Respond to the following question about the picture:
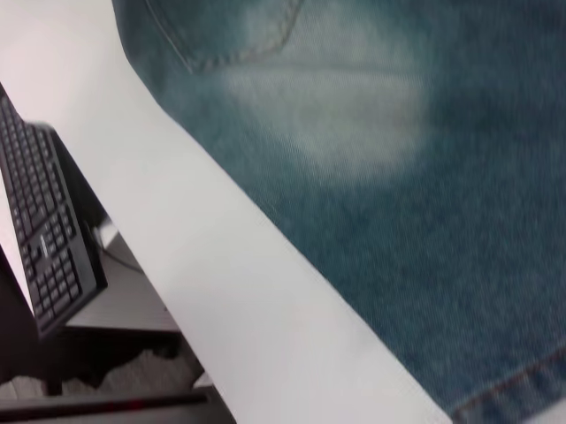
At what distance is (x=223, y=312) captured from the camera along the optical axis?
0.995 feet

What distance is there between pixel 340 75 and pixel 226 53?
91 millimetres

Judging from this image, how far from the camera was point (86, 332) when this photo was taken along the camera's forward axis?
81.5cm

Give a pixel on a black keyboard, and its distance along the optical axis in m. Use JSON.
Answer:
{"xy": [44, 230], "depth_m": 0.756}

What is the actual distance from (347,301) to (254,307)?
2.30 inches

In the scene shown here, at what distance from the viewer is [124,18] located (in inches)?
16.10

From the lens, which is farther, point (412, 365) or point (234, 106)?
point (234, 106)

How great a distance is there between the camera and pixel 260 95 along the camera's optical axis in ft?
1.032

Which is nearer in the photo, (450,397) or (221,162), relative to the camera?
(450,397)

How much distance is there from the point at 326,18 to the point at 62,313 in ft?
1.811

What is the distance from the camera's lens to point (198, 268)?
322 mm

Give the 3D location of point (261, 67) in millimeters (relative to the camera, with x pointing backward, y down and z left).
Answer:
(-321, -87, 16)

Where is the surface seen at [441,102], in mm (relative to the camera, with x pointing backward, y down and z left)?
(-252, -52, -71)

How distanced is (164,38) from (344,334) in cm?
24.9

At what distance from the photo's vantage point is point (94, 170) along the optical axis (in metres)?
0.405

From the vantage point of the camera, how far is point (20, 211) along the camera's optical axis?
803 millimetres

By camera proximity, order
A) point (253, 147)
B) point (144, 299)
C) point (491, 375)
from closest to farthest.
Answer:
point (491, 375) < point (253, 147) < point (144, 299)

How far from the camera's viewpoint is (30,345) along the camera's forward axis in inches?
30.86
